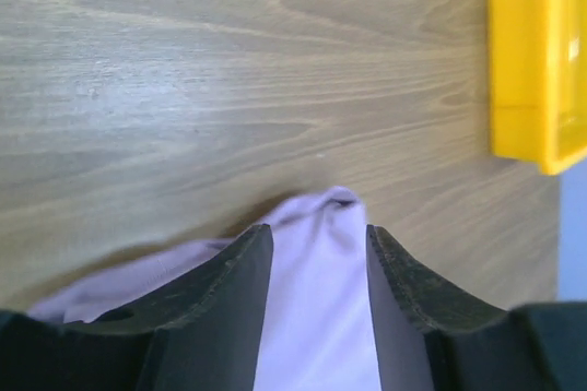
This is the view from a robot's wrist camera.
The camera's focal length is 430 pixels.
Operator: Can you tell me whether moving the gripper 20 inches forward would bring its fingertips beyond the yellow tray at (532, 31)?
Robot: Yep.
Operator: To back off from the yellow tray at (532, 31), should the gripper slide right or left?
Robot: Left.
